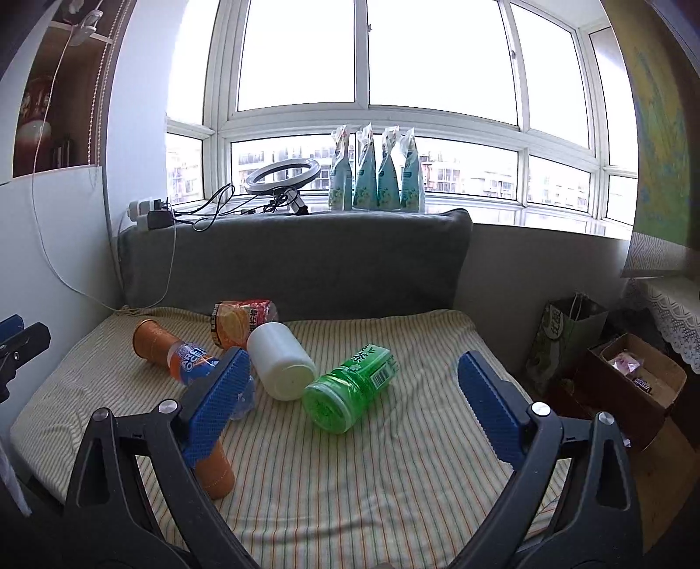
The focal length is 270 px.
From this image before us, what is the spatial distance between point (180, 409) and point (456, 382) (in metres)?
0.35

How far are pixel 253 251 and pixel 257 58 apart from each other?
3.877 feet

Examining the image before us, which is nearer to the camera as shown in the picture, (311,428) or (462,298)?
(311,428)

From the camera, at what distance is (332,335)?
46.1 centimetres

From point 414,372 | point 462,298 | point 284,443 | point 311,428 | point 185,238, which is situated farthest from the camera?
point 462,298

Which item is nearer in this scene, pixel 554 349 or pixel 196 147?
pixel 554 349

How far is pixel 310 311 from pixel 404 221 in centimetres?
26.1

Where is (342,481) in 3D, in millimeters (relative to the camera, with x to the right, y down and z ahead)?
(-8, 196, 203)

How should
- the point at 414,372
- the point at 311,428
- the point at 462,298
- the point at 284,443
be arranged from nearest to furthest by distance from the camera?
the point at 284,443, the point at 311,428, the point at 414,372, the point at 462,298

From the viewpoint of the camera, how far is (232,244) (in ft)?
1.65

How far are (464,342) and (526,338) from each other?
0.35 m

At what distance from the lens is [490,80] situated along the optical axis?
1.03m

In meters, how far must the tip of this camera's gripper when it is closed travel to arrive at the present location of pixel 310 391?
0.16

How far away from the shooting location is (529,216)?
1163 mm

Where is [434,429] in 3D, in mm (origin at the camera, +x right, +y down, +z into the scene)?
(95, 174, 262)

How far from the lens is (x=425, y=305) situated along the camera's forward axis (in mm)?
558

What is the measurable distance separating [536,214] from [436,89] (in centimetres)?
84.5

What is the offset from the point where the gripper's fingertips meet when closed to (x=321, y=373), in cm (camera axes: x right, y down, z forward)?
(-4.4, 10.2, 23.9)

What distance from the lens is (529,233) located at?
51.1 centimetres

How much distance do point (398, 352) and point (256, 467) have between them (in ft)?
0.88

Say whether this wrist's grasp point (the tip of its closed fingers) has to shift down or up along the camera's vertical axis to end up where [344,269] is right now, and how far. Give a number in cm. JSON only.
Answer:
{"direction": "up", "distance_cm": 5.1}

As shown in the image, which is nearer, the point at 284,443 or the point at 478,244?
the point at 284,443

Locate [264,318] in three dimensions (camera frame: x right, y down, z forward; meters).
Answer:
(-0.127, 0.062, 0.380)

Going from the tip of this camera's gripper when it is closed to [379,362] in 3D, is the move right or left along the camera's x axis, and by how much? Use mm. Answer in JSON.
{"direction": "right", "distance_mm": 33}

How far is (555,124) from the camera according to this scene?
1.06 metres

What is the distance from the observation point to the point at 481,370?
88 mm

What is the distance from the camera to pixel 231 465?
0.21m
